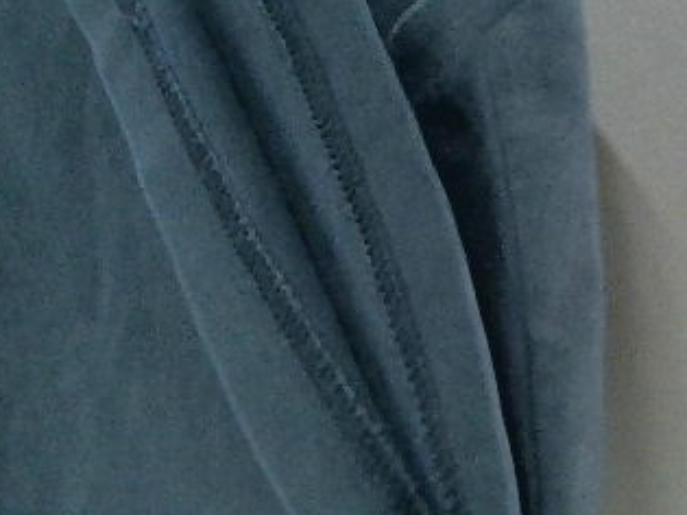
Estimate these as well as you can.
Say whether the spot at pixel <142, 339> sits closer to the lens than the spot at pixel <467, 18> does. (yes/no) Answer: no
How far away does the spot at pixel <620, 315> sit from the point where this was shot, in millimetres? Answer: 248 mm
Judging from the image, how far is the spot at pixel <467, 18> from the spot at pixel <55, 262>, in millimetres? Answer: 120 mm
distance camera the spot at pixel <55, 262>
Report lengths in millimetres. Answer: 256 mm
Guess how far the spot at pixel <173, 389> is from the lens. Report lengths in millimetres. Answer: 241 mm
